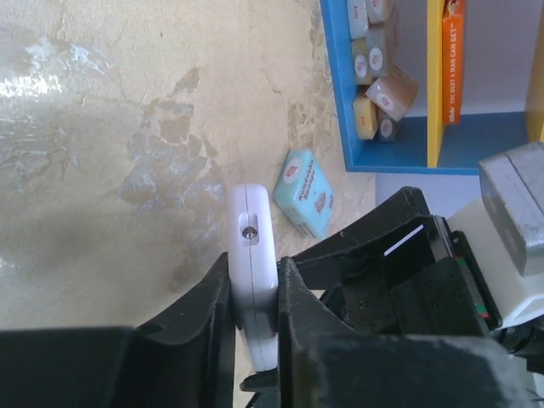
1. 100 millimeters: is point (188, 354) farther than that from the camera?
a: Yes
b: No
b
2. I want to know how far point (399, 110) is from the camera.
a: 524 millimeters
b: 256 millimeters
a
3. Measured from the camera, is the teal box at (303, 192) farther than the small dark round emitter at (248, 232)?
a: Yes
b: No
a
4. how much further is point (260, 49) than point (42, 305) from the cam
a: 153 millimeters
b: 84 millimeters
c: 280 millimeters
a
